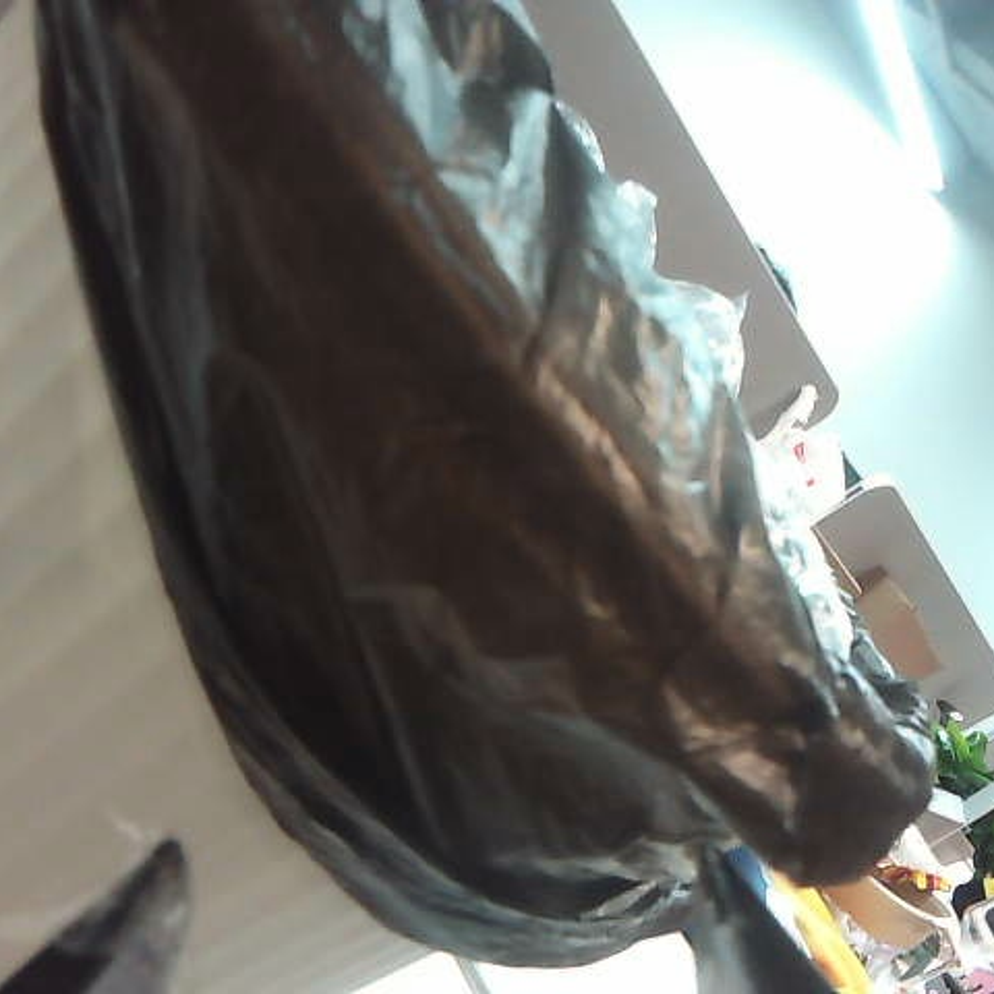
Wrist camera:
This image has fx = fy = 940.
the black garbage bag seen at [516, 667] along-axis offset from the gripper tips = 20 mm.
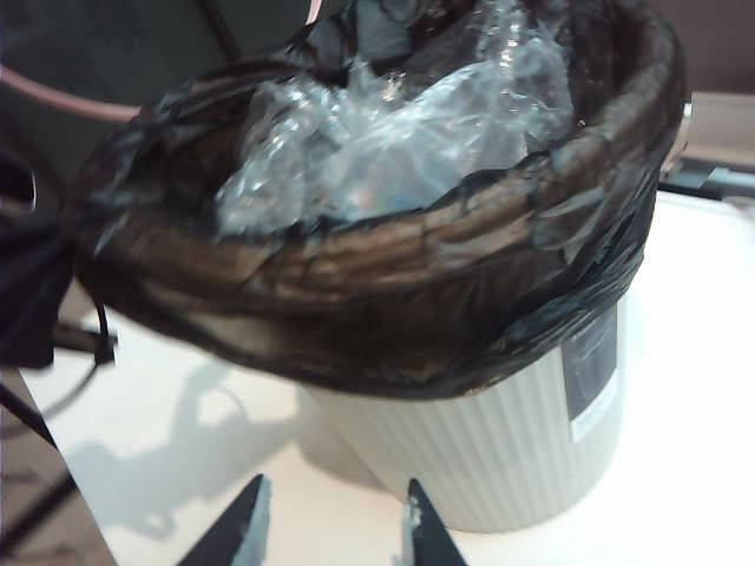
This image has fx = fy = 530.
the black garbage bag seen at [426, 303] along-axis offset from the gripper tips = 82 mm.
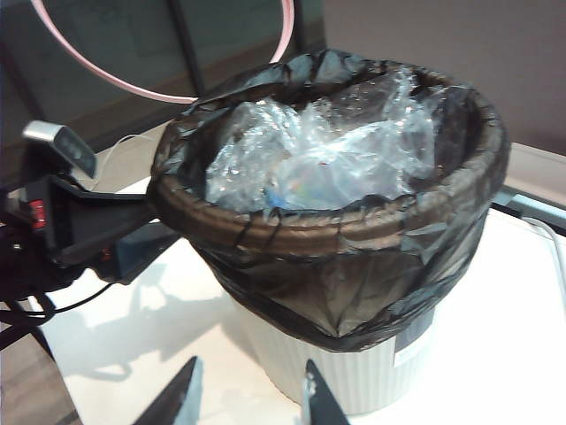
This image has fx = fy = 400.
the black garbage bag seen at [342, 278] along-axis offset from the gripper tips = 105 mm.
